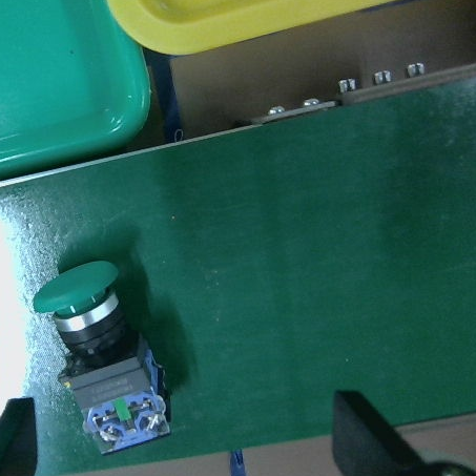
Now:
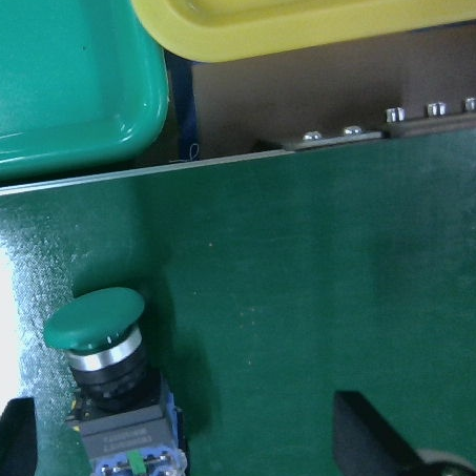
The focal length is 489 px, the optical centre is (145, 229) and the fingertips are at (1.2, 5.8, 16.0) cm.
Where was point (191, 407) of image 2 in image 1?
[171, 364]
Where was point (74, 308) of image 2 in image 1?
[58, 280]
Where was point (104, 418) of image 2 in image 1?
[91, 372]
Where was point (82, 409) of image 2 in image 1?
[72, 368]
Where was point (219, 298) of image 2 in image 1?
[185, 264]
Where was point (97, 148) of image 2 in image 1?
[89, 140]
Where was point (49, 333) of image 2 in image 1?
[37, 301]
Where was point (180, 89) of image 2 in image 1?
[162, 82]
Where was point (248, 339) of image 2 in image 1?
[214, 299]
